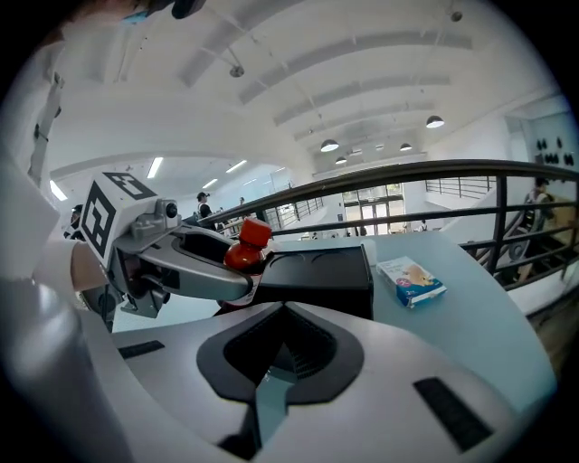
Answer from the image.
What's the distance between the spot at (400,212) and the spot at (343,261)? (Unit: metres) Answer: 6.92 m
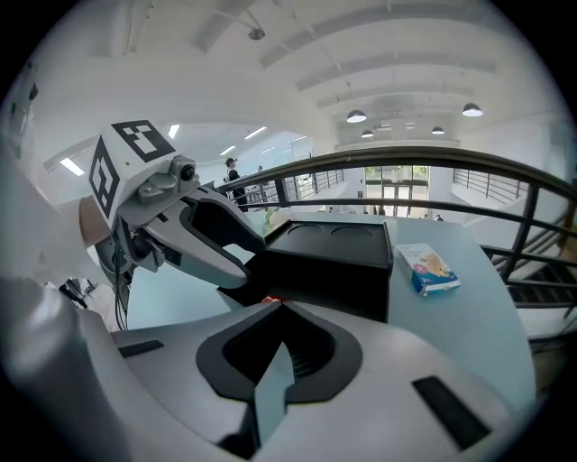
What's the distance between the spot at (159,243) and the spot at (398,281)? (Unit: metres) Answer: 0.35 m
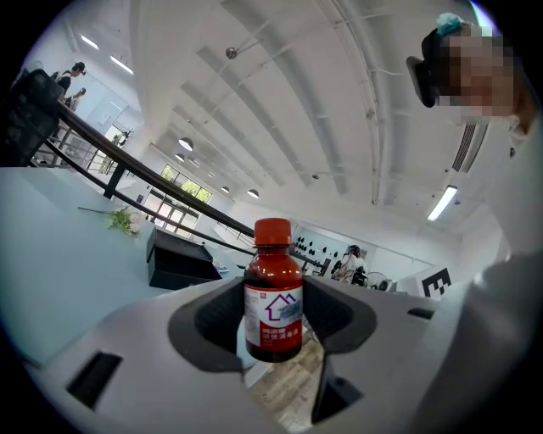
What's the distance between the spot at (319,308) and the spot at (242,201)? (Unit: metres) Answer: 7.67 m
